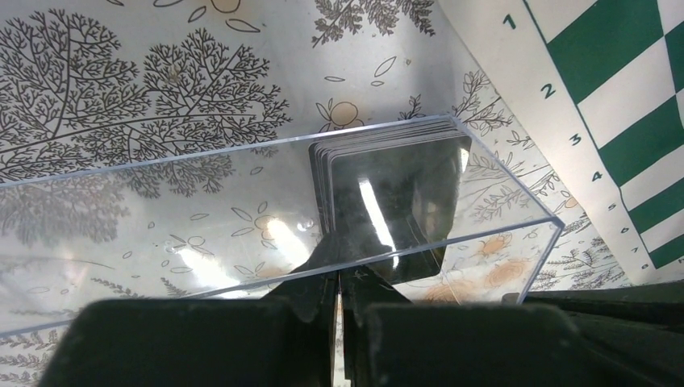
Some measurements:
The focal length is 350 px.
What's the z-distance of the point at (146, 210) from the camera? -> 13.7cm
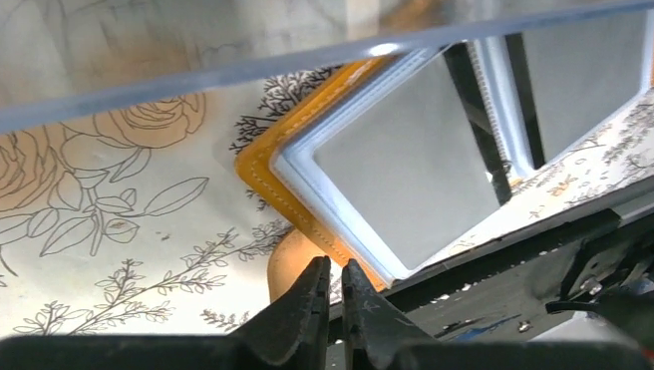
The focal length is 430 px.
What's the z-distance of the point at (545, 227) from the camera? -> 24.2cm
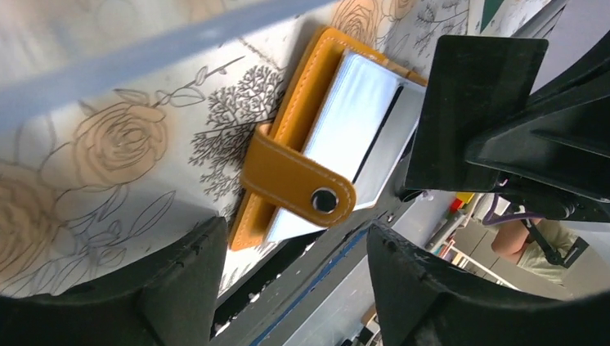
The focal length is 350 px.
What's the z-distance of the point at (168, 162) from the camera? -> 11.3cm
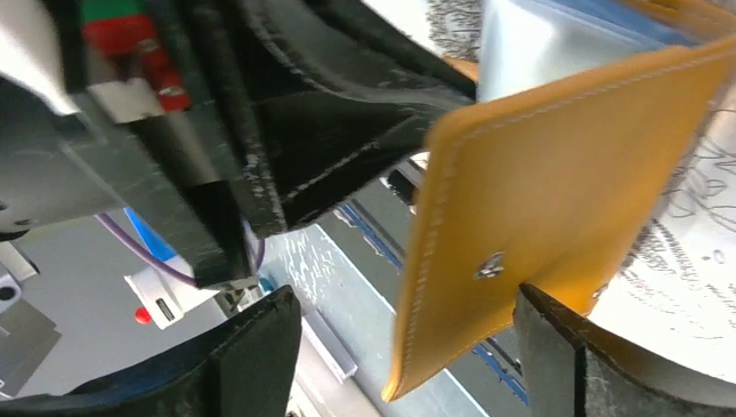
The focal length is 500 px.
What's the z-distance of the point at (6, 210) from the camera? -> 10.7cm
